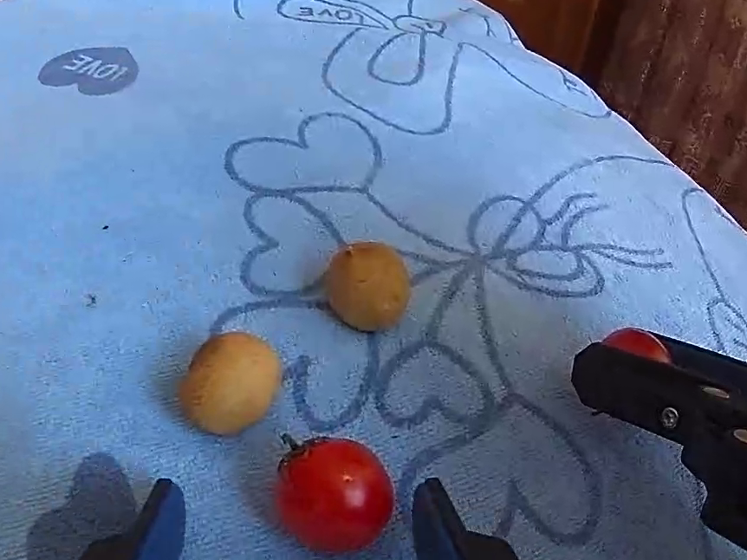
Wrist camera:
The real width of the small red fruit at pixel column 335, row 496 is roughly 2.6 centimetres.
